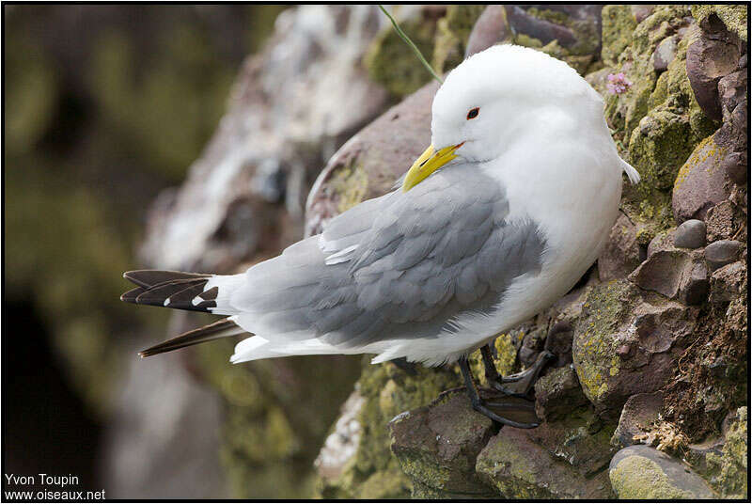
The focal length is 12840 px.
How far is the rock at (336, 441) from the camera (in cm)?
876.4
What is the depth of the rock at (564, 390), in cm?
847.3
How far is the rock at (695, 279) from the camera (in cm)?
842.4
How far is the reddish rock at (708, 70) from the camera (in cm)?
844.6
